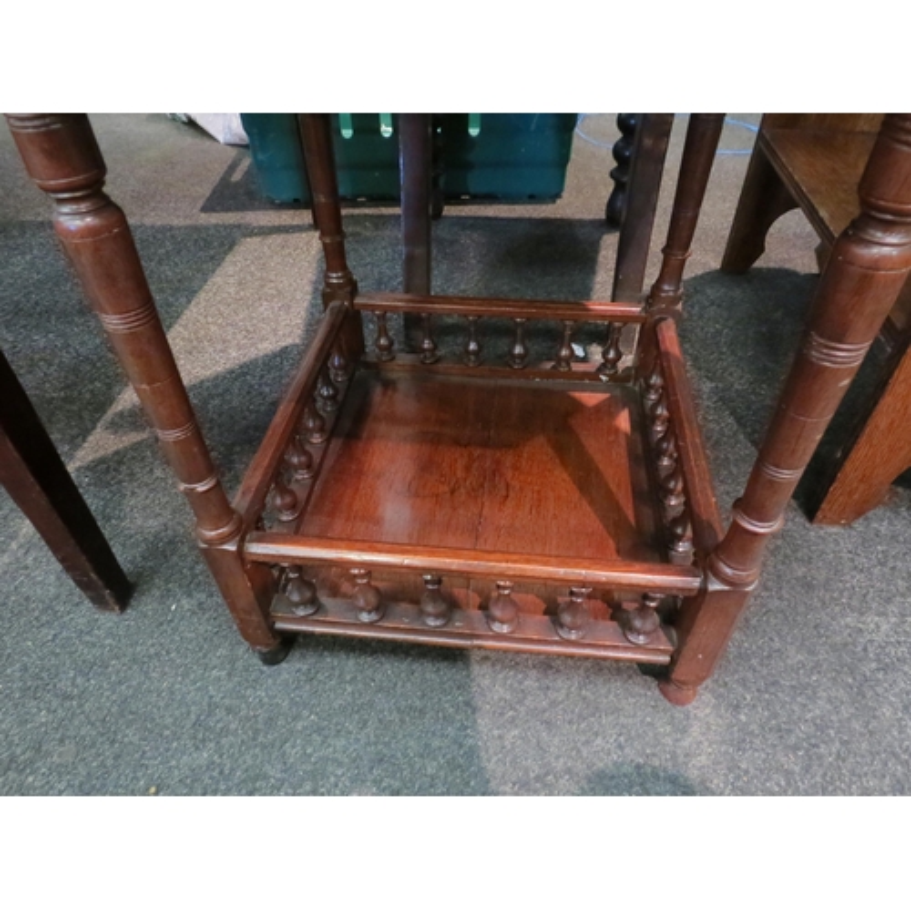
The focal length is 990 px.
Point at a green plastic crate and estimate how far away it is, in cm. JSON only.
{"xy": [460, 143], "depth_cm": 166.3}
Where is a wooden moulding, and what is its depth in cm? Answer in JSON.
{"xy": [470, 562], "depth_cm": 77.3}
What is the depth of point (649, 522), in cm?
90.5
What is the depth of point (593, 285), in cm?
146.2
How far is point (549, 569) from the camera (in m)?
0.769
